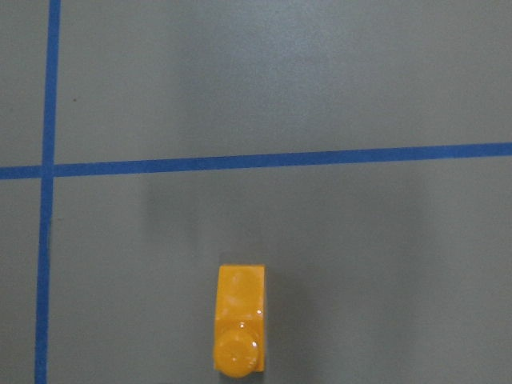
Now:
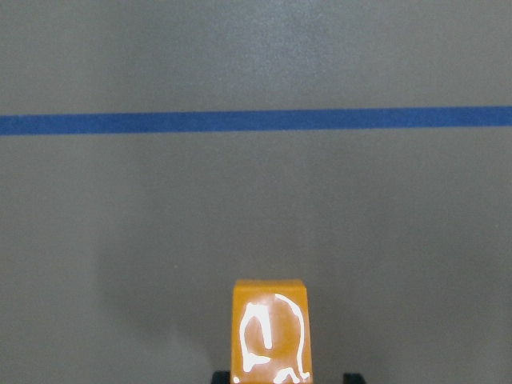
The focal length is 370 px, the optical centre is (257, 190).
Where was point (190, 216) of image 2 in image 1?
[200, 224]
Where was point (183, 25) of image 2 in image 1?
[194, 102]
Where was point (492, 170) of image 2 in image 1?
[395, 189]
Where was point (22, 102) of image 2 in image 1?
[93, 153]
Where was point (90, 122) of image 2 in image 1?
[136, 165]
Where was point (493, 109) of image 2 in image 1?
[395, 149]
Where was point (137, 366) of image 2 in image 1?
[169, 320]
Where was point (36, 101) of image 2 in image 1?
[103, 153]
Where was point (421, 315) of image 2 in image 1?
[350, 285]
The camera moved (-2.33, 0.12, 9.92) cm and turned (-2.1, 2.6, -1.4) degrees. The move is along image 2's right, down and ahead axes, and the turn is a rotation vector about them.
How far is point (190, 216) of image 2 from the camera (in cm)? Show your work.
In image 1: (200, 224)
Lens distortion: small
Without the rotation = (200, 224) rotated by (2.1, -2.6, 1.4) degrees = (182, 209)
Disparity in x = 182 - 190 = -8 px, too small to triangulate
Depth: about 17.8 cm
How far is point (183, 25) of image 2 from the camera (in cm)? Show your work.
In image 1: (194, 102)
Lens distortion: small
Without the rotation = (194, 102) rotated by (2.1, -2.6, 1.4) degrees = (178, 85)
Disparity in y = 85 - 25 = 60 px
Pixels from centre = 85 - 190 = -105 px
Depth = (focal length * move down - pixels from centre * move ahead) / disparity = (370 * 0.12 - (-105) * 9.92) / 60 = (44.4 - (-1041.6)) / 60 = 1086 / 60 = 18.1 cm
